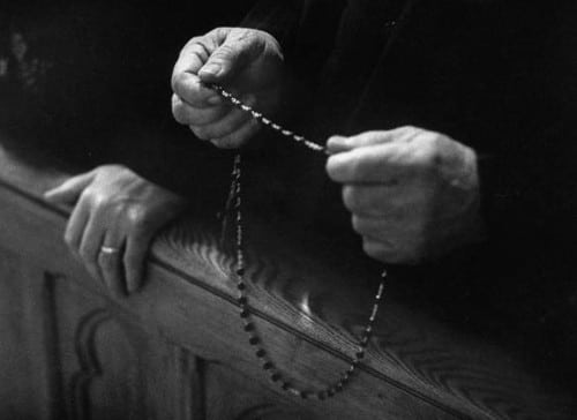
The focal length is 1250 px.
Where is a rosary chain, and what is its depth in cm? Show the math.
Pixel: (242, 283)
Edge pixels: (219, 87), (319, 398)
Apparent size = √((319 - 219)² + (398 - 87)²) = 327 px
Real size ≈ 21.0 cm
Depth = focal length × real size / apparent size = 1250 × 21.0 / 327 = 80.3 cm
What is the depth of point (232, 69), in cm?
75.4
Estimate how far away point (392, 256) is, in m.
0.69
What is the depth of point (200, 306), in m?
0.83
